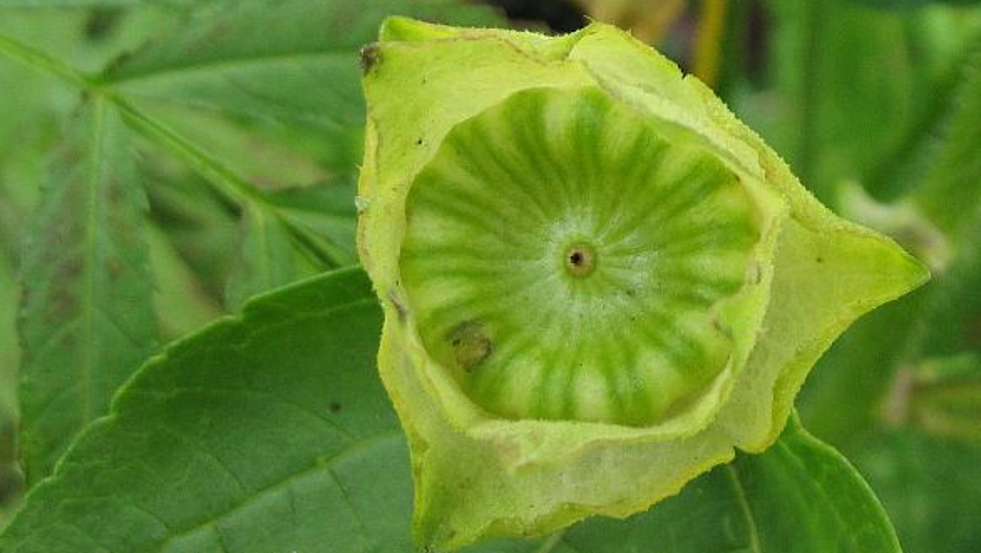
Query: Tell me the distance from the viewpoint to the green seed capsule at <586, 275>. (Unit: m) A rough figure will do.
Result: Somewhere near 0.08 m.
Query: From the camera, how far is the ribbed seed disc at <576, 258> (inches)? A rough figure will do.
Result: About 3 in.
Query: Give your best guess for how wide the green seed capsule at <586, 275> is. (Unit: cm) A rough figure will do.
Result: Around 2 cm across.
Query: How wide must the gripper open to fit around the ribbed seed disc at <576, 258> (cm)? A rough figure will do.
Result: Looks like 1 cm.
